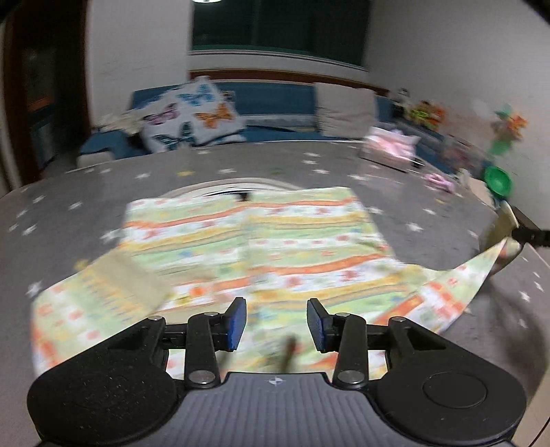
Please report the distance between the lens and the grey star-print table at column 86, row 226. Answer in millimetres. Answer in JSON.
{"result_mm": 302}
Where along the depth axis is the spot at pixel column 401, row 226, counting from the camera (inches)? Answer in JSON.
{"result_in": 14.4}
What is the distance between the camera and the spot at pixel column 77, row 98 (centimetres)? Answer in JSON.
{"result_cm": 216.8}
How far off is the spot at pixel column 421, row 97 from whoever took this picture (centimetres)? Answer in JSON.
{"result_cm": 190.9}
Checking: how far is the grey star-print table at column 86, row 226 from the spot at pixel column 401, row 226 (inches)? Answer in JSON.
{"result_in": 18.8}
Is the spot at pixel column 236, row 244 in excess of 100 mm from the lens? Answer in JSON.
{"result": true}
